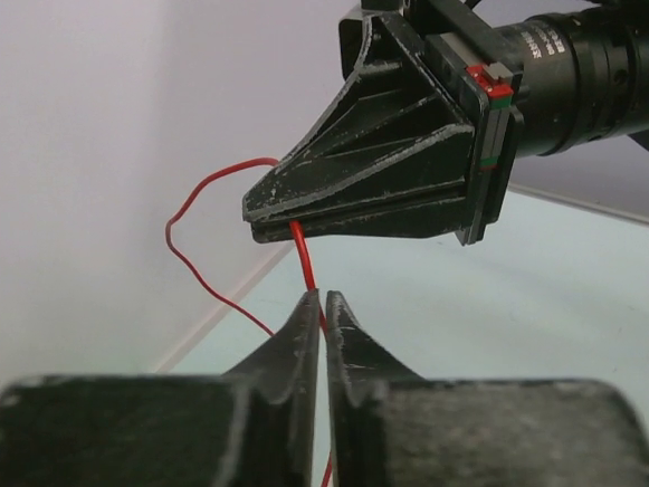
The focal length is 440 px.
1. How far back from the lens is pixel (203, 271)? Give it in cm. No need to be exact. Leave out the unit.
72
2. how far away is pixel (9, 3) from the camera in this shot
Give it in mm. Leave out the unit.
430
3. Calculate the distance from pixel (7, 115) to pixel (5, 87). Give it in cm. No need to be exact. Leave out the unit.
3
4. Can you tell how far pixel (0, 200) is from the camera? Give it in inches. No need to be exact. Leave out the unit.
19
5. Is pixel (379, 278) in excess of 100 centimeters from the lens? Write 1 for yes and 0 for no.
0
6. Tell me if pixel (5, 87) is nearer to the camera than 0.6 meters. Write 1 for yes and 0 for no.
1
